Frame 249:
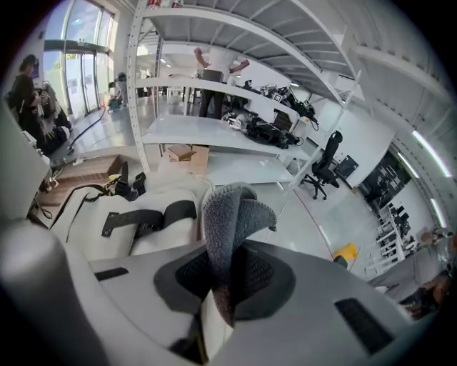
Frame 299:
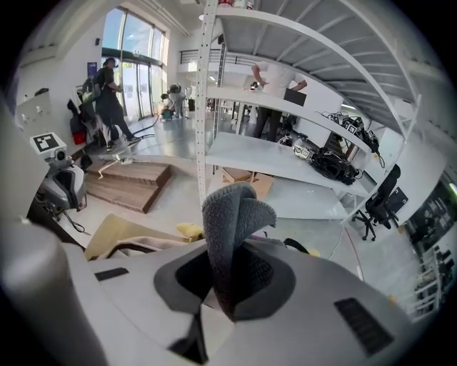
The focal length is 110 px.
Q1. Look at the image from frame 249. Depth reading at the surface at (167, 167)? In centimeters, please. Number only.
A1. 112.7

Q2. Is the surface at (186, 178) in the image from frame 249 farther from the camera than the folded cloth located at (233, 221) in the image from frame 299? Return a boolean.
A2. true

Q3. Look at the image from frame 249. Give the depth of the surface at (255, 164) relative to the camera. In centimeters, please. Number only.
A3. 159.3

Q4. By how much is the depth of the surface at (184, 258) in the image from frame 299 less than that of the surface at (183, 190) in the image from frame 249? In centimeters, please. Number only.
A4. 10.1

